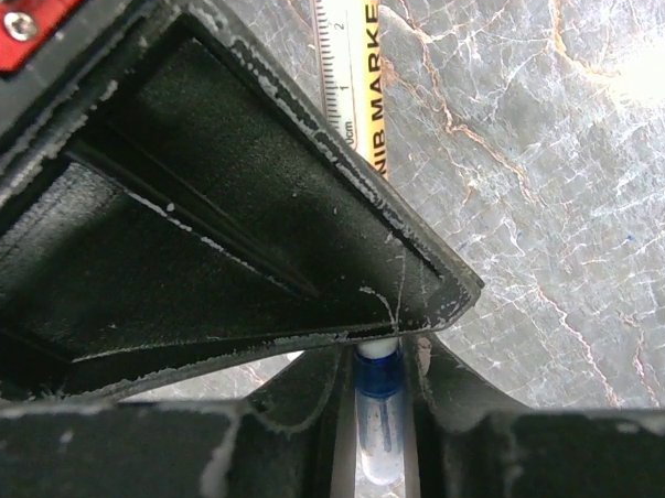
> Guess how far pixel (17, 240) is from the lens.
7.0 cm
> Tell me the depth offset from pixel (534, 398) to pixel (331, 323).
-23.0 cm
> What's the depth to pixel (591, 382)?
30.5 cm
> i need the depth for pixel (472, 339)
32.2 cm
